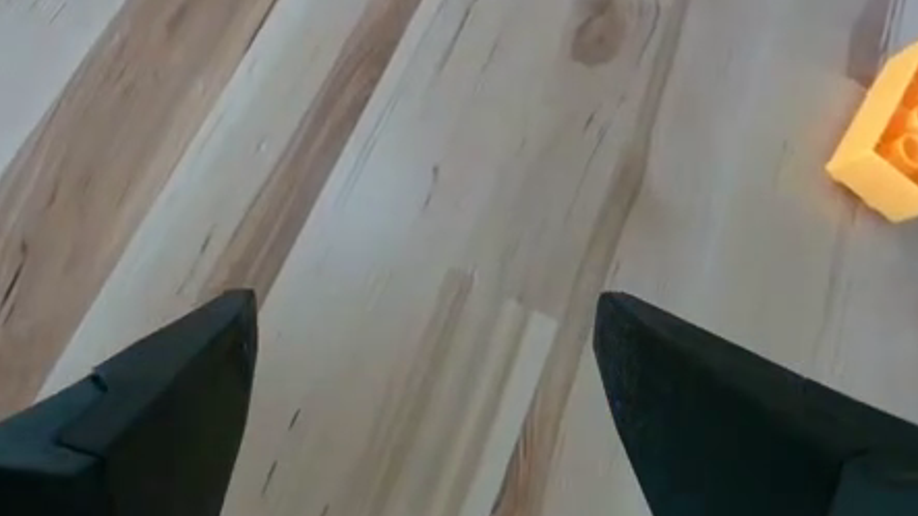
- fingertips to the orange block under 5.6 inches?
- No.
